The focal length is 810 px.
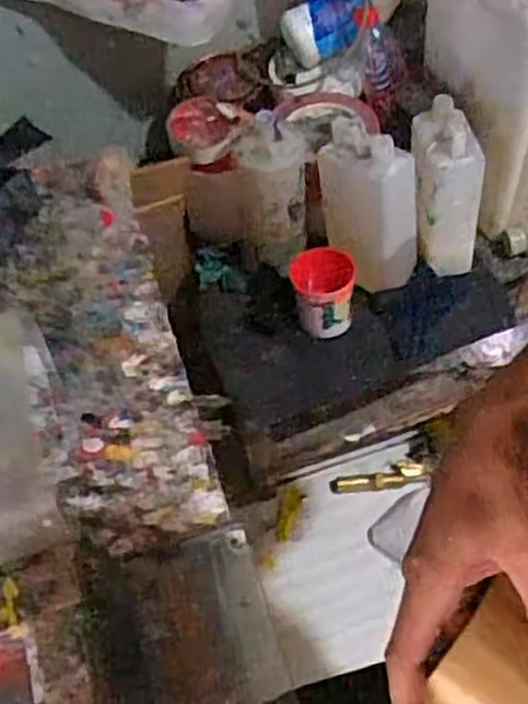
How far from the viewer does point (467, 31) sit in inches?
32.83

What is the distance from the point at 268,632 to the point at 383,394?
34.8 cm

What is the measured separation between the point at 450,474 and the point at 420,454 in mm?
804

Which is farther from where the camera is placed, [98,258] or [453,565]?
[98,258]

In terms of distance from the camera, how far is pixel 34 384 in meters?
0.595

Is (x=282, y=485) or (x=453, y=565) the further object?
(x=282, y=485)

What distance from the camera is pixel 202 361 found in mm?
1027

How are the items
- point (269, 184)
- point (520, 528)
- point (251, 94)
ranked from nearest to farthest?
point (520, 528), point (269, 184), point (251, 94)

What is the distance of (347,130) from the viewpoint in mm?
835

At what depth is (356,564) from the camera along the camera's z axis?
1.136 metres

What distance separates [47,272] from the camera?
66.8 centimetres

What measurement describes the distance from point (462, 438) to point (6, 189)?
47.3 centimetres

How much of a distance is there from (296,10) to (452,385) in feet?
1.768

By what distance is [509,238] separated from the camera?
968mm

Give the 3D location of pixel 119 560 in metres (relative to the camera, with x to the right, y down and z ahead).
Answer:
(-0.089, 0.129, 0.525)

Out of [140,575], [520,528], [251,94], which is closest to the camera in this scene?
[520,528]

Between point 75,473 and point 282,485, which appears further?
point 282,485

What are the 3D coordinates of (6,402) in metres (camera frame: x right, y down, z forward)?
(-0.180, 0.034, 0.588)

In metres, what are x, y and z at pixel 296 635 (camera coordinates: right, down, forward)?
(0.046, 0.370, 1.093)

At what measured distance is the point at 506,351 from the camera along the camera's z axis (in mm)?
1078

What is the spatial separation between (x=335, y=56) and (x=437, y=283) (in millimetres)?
324

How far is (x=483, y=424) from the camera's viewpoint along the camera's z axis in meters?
0.409

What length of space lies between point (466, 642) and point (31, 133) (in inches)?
23.11
